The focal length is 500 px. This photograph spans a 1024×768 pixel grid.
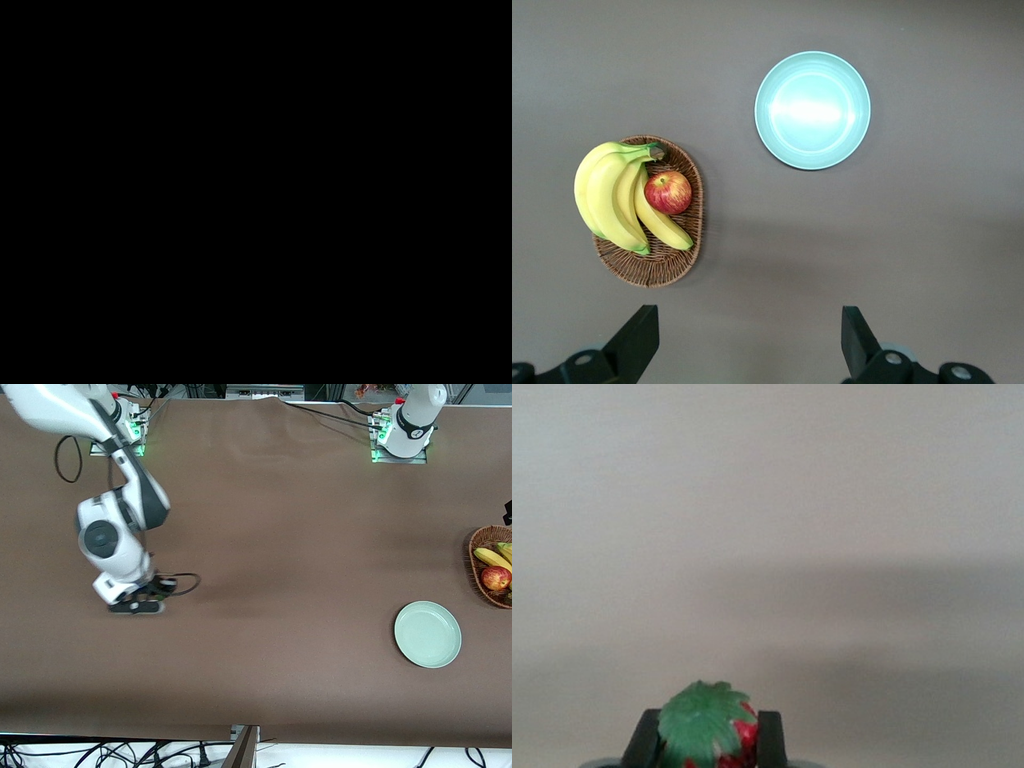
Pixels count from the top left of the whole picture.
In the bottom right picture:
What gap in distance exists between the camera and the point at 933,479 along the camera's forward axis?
261mm

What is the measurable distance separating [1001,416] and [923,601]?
10.4 cm

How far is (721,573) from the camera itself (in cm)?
26.7

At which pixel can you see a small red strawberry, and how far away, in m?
(706, 740), 0.135 m

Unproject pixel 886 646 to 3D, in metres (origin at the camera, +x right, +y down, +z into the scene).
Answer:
(0.064, 0.039, 0.274)

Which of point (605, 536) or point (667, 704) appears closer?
point (667, 704)

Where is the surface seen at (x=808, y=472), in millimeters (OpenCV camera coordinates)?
(21, -54, 260)

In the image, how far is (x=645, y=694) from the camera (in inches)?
10.85

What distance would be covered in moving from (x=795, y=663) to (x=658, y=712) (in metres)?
0.128

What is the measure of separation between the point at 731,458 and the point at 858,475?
2.64 inches

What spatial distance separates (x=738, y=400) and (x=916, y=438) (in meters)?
0.094

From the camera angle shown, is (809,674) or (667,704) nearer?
(667,704)

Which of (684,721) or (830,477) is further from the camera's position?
(830,477)

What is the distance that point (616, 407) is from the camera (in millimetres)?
253

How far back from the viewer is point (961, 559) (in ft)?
0.880

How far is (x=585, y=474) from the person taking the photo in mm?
258

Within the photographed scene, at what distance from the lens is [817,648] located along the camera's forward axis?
0.274 m

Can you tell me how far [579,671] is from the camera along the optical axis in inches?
10.75
